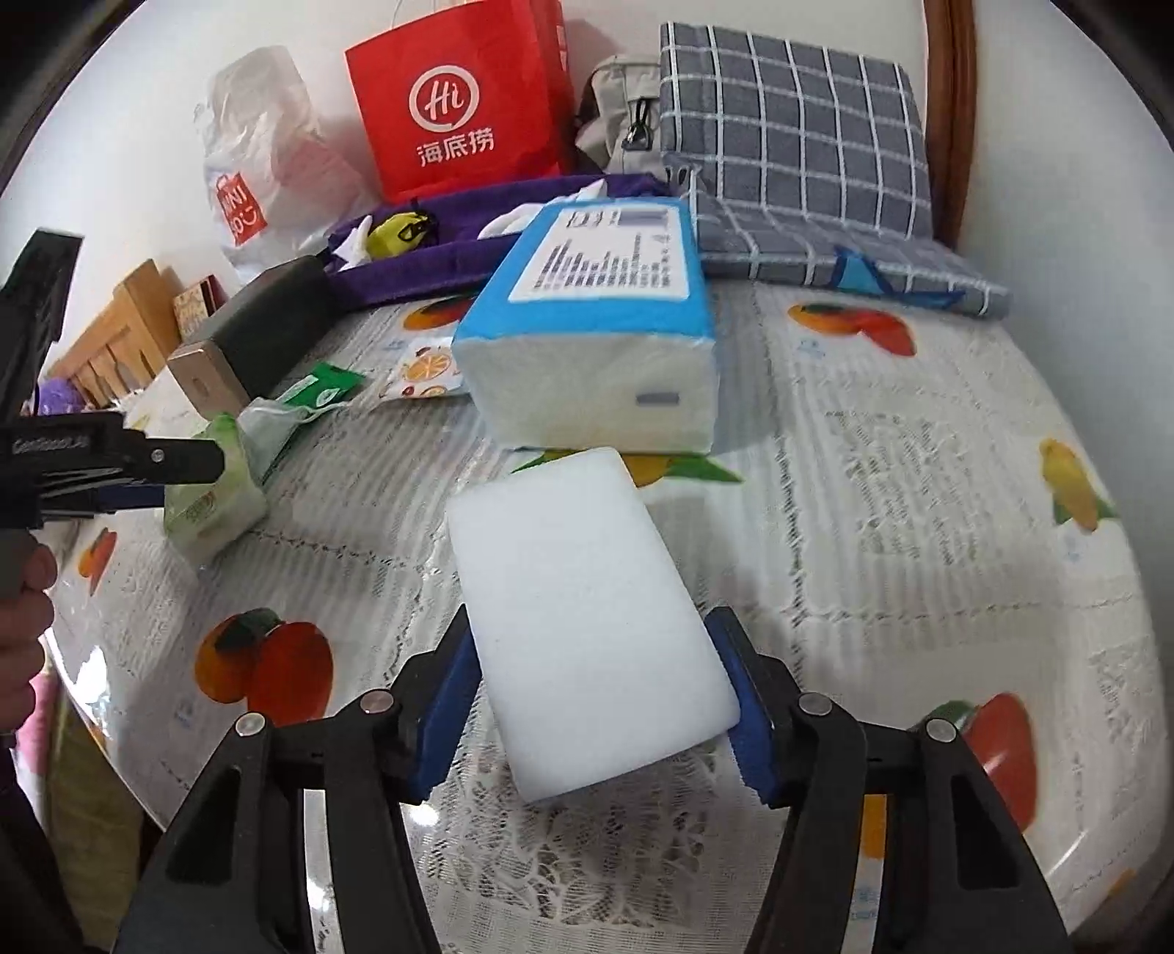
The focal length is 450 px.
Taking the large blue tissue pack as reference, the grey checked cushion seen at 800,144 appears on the right side in the photo.
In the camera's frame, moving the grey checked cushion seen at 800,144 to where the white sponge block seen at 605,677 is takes 0.18 meters left, 0.35 meters down and 0.19 meters back.
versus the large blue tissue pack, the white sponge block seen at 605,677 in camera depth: closer
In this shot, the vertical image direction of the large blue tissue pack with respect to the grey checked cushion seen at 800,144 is down.
